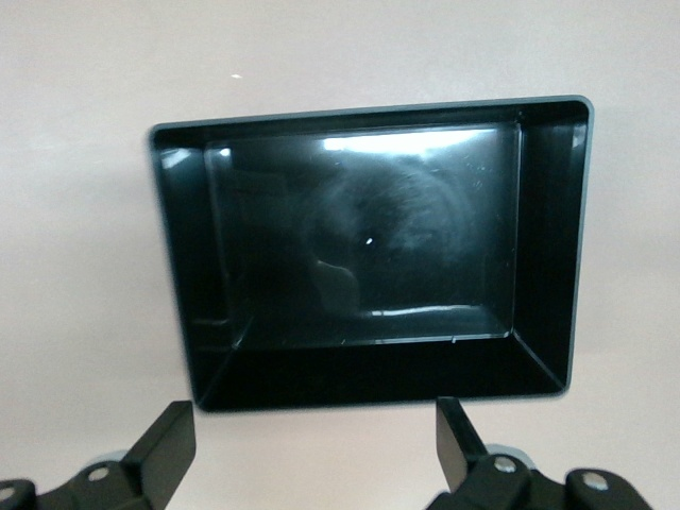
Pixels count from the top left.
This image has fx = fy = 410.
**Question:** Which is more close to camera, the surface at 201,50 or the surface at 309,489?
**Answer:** surface at 201,50

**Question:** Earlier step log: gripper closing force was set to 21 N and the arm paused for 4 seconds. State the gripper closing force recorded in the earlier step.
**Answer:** The gripper closing force was set to 21 N.

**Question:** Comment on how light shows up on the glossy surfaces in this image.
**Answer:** bright, white glare reflections

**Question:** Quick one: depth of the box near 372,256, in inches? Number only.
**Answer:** 16.5

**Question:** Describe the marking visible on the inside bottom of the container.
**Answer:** faint, hazy circular smudges

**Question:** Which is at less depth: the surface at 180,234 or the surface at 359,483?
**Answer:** surface at 180,234

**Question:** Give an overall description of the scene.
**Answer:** A black rectangular tray with a glossy interior sits on a plain, pale surface, and nothing seems to be inside it. Two dark gripper fingers with visible screws reach in from the bottom edge of the view.

